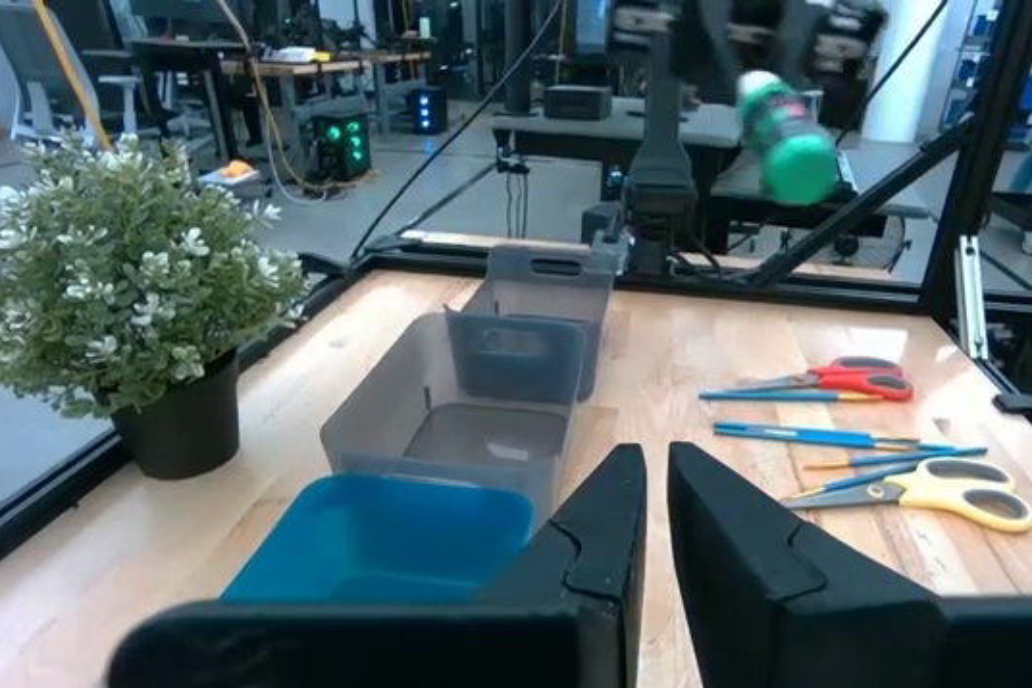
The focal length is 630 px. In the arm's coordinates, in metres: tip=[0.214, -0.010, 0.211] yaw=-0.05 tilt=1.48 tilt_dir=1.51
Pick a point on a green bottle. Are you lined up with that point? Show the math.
Green bottle: at (788, 141)
Spot straight below the gripper: below the picture
Error right in the picture ≈ 0.082 m
Error up in the picture ≈ 0.224 m
Picture right, in the arm's axes = (cos(yaw), sin(yaw)) = (cos(-0.05), sin(-0.05)) = (0.999, -0.050)
Picture up, in the arm's axes = (-sin(yaw), cos(yaw)) = (0.050, 0.999)
Move = error right * picture right + error up * picture up = 0.082 * (0.999, -0.050) + 0.224 * (0.050, 0.999) = (0.093, 0.220) m
Target = tip + move = (0.214, -0.010) + (0.093, 0.220) = (0.307, 0.210) m
Distance to move = sqrt(0.093^2 + 0.220^2) = 0.239 m
Lined up (within 0.02 m)? 0.239 >= 0.02, so no
